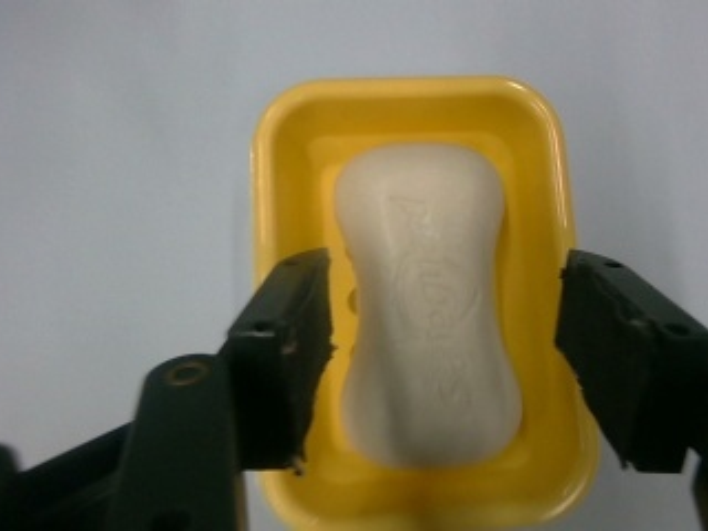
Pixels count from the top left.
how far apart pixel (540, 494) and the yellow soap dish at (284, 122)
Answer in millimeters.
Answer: 129 mm.
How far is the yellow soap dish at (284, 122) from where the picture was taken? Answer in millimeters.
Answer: 144 mm.
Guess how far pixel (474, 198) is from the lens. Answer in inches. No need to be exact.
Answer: 5 in.
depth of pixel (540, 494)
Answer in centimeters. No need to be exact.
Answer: 13 cm.
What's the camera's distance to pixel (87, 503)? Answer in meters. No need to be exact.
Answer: 0.06 m.
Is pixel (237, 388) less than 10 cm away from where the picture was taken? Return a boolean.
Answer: True
